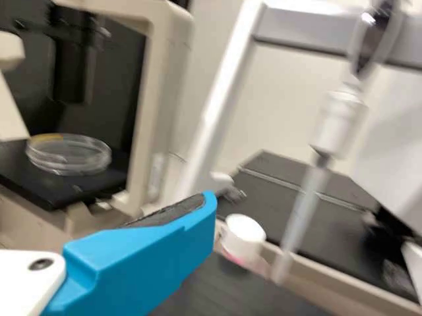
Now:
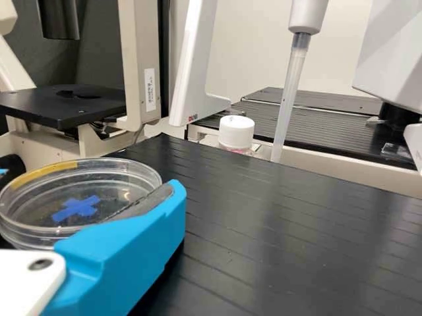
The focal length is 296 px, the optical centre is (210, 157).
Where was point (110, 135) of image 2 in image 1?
[103, 211]
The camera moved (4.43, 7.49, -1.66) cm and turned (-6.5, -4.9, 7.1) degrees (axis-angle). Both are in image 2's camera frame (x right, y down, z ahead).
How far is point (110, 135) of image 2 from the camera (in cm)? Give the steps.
In image 1: (103, 211)
Lens distortion: small
Without the rotation = (103, 211) rotated by (6.5, 4.9, -7.1) degrees = (137, 187)
Disparity in y = 187 - 135 = 52 px
Pixels from centre = 187 - 157 = 30 px
Depth = (focal length × move down - pixels from centre × move ahead) / disparity = (296 × 7.49 - 30 × (-1.66)) / 52 = (2217.04 - (-49.8)) / 52 = 2266.84 / 52 = 43.6 cm
